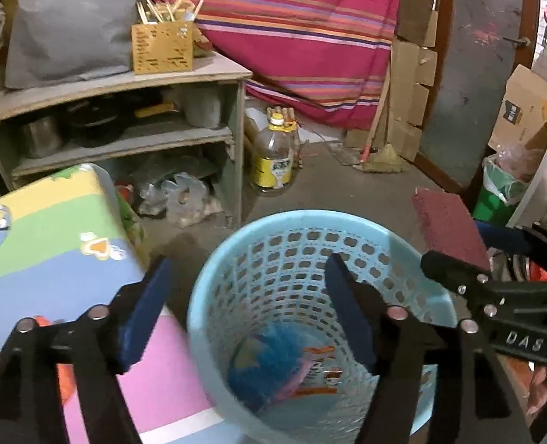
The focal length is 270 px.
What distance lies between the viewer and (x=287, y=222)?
296 mm

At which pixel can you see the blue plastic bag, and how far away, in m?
[269,360], 0.357 m

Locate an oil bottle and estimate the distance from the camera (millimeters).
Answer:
(276, 154), 1037 millimeters

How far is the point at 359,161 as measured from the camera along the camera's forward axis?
4.712ft

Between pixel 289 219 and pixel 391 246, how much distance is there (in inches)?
4.89

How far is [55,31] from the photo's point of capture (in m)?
0.38

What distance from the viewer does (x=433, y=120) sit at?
1.29 metres

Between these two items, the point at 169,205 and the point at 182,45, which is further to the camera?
the point at 169,205

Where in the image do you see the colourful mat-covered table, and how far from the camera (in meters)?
(28, 254), 0.216 meters

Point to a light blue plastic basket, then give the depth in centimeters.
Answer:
(291,228), 30.2 centimeters

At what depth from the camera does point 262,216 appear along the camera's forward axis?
105.5 centimetres

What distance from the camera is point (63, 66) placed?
0.47 m

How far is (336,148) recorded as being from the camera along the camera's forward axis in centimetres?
154.1

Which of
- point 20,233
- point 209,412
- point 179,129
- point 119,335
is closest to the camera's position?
point 119,335

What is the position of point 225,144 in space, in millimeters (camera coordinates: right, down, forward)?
(-144, -234, 792)

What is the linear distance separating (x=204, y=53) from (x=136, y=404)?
88.3cm

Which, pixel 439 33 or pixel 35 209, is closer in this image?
pixel 35 209

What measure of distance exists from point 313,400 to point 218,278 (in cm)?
25.7

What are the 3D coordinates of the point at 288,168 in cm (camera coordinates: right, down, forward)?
(6.4, -21.9, 109.3)

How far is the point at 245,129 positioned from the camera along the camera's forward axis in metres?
1.07

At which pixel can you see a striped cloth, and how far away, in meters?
(269, 0), 0.765 meters

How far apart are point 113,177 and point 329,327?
0.84 metres
